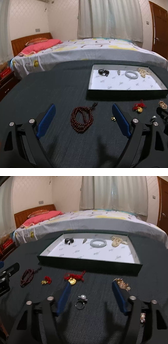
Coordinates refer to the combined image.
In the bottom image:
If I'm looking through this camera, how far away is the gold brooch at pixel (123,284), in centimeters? 15.8 cm
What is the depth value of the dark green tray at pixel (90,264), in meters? 0.198 m
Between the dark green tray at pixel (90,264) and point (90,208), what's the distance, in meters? 1.923 m
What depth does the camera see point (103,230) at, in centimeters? 50.5 cm
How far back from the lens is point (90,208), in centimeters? 163.6 cm
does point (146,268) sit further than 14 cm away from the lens yep
